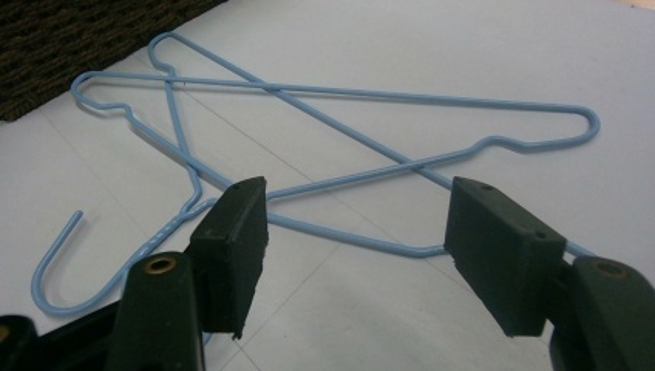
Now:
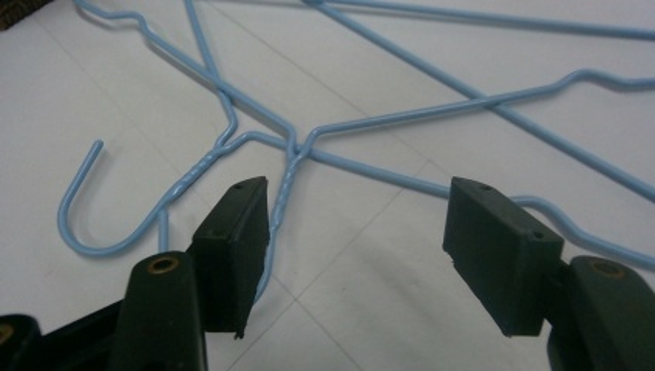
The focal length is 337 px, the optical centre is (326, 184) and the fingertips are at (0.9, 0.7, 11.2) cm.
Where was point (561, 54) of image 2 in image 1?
[473, 125]
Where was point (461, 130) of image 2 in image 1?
[392, 190]
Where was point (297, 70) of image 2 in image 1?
[256, 145]
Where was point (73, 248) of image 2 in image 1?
[42, 309]
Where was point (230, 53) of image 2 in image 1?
[201, 133]
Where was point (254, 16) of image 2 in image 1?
[223, 103]
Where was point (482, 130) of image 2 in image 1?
[410, 190]
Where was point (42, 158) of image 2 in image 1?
[27, 228]
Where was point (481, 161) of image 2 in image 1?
[409, 216]
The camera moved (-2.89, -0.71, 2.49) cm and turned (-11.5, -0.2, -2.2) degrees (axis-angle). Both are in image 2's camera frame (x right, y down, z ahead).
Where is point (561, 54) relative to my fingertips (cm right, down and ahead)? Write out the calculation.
Same point in image 1: (473, 125)
Lens distortion: small
With the camera's turn undone = (473, 125) rotated by (11.5, 0.2, 2.2) degrees = (486, 58)
Parallax in x = 486 - 561 = -75 px
Pixels from centre = 486 - 326 = 160 px
Depth = (focal length * move right - pixels from centre * move ahead) / parallax = (337 * (-2.89) - 160 * 2.49) / (-75) = (-973.93 - 398.4) / (-75) = -1372.33 / (-75) = 18.3 cm
Right of the camera = (x - centre x) * depth / focal length = (561 - 326) * 18.3 / 337 = 12.8 cm
Down from the camera = (y - centre y) * depth / focal length = (54 - 184) * 18.3 / 337 = -7.1 cm
Offset = (right, down, depth) - fingertips = (12.8, -7.1, 18.3) - (0.9, 0.7, 11.2) = (11.9, -7.8, 7.1) cm
Would the fingertips close on that exact spot? no
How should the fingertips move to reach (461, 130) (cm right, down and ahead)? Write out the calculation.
Same point in image 1: (392, 190)
Lens distortion: small
With the camera's turn undone = (392, 190) rotated by (11.5, 0.2, 2.2) degrees = (395, 124)
Parallax in x = 395 - 461 = -66 px
Pixels from centre = 395 - 326 = 69 px
Depth = (focal length * move right - pixels from centre * move ahead) / parallax = (337 * (-2.89) - 69 * 2.49) / (-66) = (-973.93 - 171.81) / (-66) = -1145.74 / (-66) = 17.4 cm
Right of the camera = (x - centre x) * depth / focal length = (461 - 326) * 17.4 / 337 = 7.0 cm
Down from the camera = (y - centre y) * depth / focal length = (130 - 184) * 17.4 / 337 = -2.8 cm
Offset = (right, down, depth) - fingertips = (7.0, -2.8, 17.4) - (0.9, 0.7, 11.2) = (6.1, -3.5, 6.2) cm
Would the fingertips close on that exact spot? no
